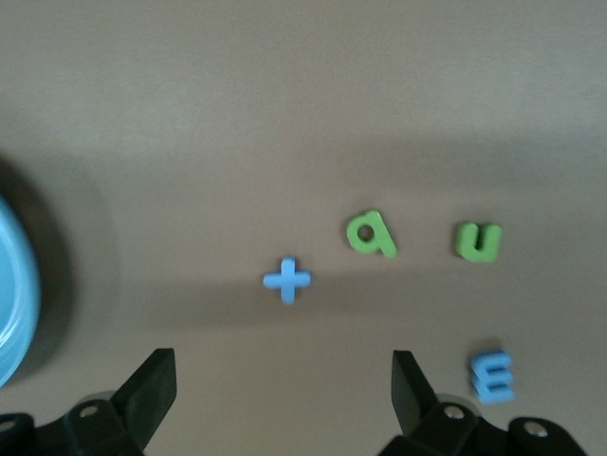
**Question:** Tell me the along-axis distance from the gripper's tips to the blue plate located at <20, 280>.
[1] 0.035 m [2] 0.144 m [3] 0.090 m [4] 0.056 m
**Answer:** [4]

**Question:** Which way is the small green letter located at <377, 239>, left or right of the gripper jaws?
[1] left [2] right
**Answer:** [2]

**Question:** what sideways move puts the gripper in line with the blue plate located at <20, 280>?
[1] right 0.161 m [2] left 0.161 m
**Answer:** [2]

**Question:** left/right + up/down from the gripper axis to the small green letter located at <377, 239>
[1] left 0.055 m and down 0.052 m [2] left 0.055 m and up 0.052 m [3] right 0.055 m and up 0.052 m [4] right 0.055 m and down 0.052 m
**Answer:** [3]

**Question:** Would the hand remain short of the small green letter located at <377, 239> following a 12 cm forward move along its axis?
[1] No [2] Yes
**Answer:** [1]

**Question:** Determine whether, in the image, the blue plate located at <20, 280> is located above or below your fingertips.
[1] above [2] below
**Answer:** [1]

